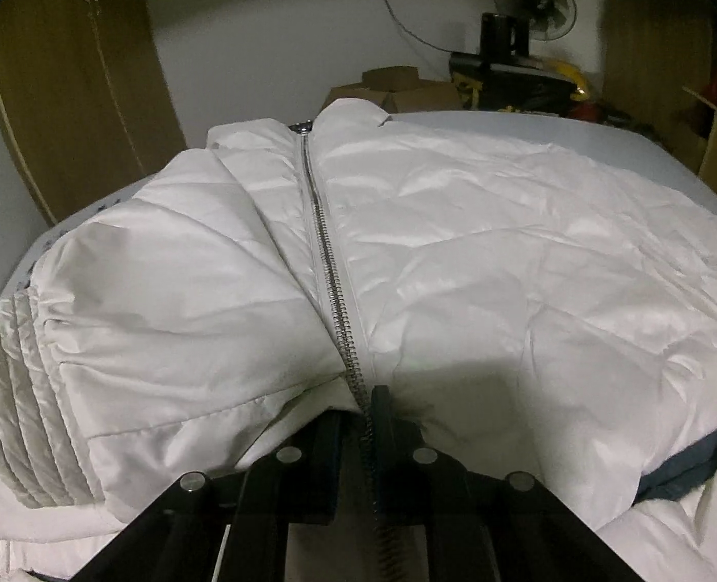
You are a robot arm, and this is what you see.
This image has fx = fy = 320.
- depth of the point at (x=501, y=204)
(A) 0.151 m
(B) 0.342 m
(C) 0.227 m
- C
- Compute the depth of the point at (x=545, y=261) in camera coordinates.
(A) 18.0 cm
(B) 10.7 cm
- A
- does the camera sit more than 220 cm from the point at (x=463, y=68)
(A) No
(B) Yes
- A
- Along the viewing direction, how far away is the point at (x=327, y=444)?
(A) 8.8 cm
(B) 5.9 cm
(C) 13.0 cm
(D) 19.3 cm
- A
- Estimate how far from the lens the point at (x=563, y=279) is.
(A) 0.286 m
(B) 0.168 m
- B
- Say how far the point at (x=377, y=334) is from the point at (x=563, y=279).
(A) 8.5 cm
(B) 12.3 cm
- B
